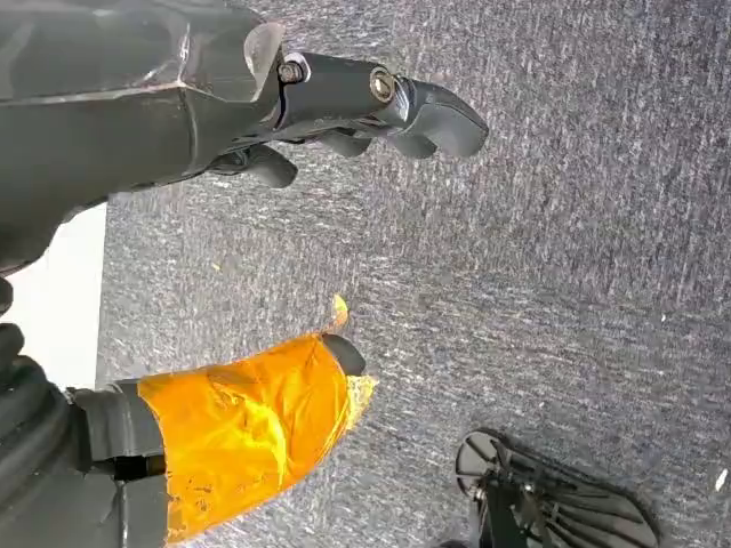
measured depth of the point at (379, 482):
76 cm.
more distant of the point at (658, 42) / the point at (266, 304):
The point at (266, 304).
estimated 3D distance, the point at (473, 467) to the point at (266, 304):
45 cm.
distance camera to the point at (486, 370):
64 cm.
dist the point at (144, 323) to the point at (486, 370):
84 cm.
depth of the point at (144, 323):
114 cm.
